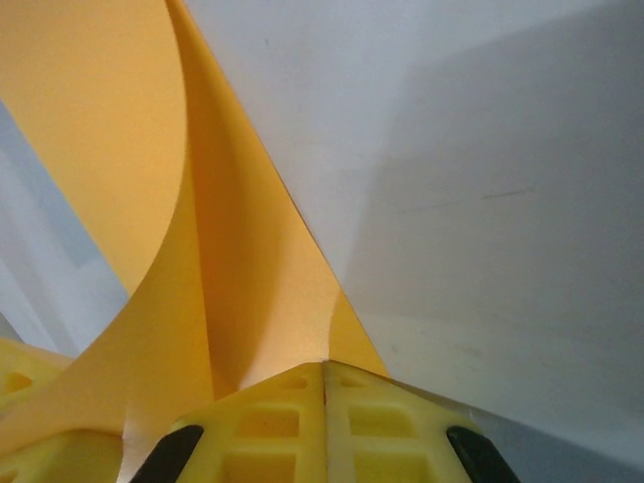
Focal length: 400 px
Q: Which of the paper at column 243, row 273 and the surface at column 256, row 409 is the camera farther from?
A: paper at column 243, row 273
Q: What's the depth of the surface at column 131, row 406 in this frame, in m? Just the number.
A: 0.090
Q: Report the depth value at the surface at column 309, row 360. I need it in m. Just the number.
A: 0.096
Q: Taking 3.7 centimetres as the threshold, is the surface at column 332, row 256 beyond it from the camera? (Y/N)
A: Y
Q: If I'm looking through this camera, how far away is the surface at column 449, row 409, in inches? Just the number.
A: 2.9
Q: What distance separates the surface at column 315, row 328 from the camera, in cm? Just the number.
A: 8.7
